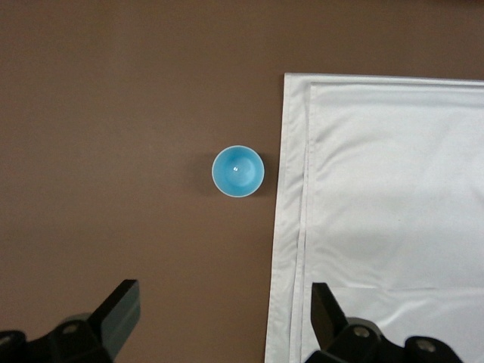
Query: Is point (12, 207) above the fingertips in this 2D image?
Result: yes
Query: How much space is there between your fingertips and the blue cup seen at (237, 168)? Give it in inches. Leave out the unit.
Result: 14.2
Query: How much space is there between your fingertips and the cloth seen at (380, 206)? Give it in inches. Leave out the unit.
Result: 16.7
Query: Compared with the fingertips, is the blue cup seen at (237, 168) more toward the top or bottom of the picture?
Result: top
